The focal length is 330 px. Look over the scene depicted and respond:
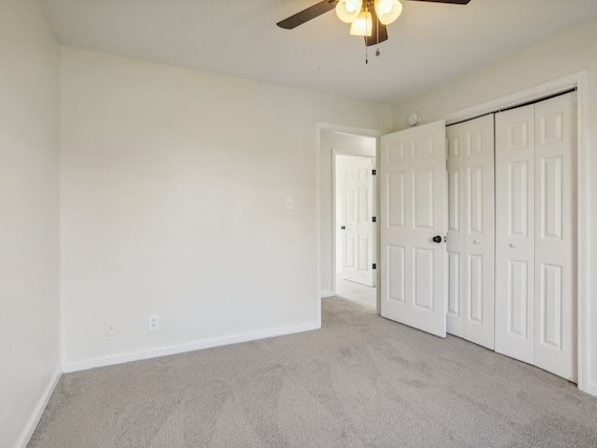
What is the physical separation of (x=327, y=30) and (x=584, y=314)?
8.07ft

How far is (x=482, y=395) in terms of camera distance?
200cm

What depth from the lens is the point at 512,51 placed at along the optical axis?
94.8 inches

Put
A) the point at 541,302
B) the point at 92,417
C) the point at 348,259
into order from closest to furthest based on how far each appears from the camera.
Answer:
the point at 92,417 < the point at 541,302 < the point at 348,259

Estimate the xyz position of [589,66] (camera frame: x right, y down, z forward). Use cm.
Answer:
(182, -99, 203)

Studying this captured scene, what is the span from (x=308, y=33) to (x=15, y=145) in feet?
5.88

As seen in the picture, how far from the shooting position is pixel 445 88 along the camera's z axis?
301cm

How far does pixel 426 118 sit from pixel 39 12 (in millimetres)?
3070

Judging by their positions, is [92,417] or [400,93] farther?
[400,93]

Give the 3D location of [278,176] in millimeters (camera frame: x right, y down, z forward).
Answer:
(-187, -442, 3044)

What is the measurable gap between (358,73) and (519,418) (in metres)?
2.67

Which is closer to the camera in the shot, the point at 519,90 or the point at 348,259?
the point at 519,90

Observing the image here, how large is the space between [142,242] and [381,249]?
234cm

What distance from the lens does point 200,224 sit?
2.74 m

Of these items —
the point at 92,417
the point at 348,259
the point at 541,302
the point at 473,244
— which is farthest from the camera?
the point at 348,259

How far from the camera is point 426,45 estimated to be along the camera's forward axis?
233cm

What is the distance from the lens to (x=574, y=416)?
5.90ft

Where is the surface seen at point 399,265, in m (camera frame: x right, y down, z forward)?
(1.04, 0.43, 3.34)

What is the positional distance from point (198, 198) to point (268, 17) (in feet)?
4.71

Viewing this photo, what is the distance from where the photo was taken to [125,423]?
1.76 metres

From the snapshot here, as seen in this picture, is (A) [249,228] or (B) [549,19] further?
(A) [249,228]

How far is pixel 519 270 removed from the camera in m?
2.47

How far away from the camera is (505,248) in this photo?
2567 mm
